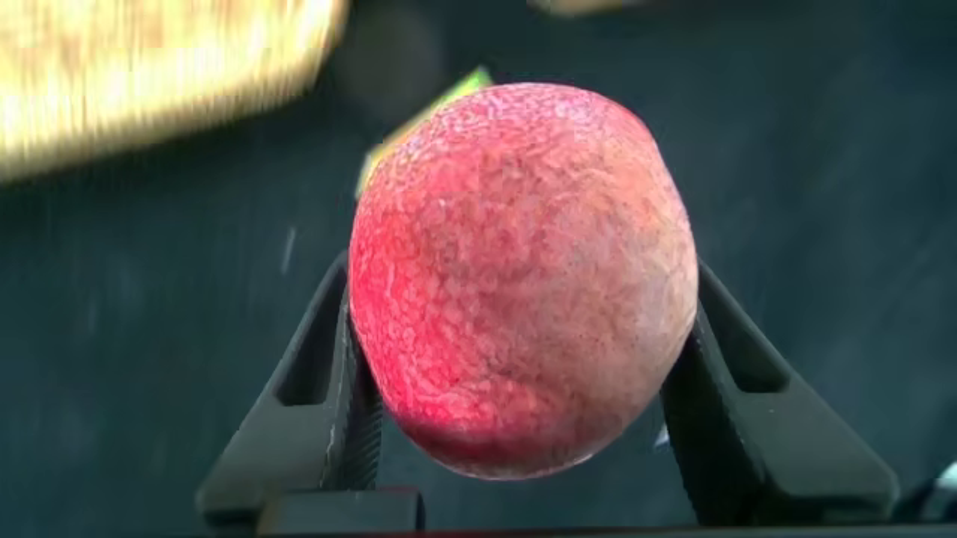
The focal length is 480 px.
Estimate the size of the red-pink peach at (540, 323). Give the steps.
Actual span ~ 5.9 cm
Edge pixels: (452, 101), (593, 454)
Span in the image = sqrt((593 - 452)**2 + (454 - 101)**2) = 380 px
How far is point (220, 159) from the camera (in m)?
0.198
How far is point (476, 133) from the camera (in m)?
0.073
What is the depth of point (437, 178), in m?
0.070
